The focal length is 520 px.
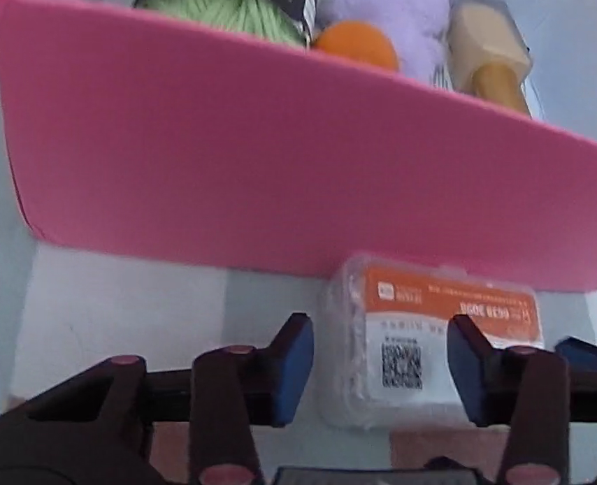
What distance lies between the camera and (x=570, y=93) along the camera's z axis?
0.286 metres

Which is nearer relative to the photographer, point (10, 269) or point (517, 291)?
point (10, 269)

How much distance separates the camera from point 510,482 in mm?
57

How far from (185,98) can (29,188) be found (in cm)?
6.7

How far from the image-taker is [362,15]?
24.2 cm

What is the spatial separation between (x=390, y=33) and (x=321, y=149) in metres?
0.138

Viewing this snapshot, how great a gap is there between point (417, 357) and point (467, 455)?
0.197ft

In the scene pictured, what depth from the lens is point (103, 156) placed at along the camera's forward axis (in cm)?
13.0

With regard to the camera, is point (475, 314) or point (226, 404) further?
point (475, 314)

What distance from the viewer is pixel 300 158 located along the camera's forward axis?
13.3 cm

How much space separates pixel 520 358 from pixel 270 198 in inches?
3.26

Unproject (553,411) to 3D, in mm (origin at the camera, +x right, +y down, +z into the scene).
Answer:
(39, 28, 72)

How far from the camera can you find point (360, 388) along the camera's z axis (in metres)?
0.159

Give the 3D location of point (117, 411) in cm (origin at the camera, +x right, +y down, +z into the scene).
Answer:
(-3.0, 2.7, 7.8)

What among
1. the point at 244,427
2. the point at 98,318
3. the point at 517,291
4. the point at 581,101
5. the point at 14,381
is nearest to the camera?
the point at 244,427

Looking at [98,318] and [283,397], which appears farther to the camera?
[98,318]

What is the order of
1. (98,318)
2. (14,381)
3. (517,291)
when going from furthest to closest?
(517,291)
(98,318)
(14,381)

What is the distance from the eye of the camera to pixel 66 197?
14.7 centimetres

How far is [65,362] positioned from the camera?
6.20 inches

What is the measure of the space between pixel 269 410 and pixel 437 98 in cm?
7.6

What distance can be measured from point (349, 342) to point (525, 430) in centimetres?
10.2

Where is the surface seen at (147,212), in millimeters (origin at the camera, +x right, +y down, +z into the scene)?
(-47, -9, 157)

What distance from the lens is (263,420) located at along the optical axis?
9.8 cm
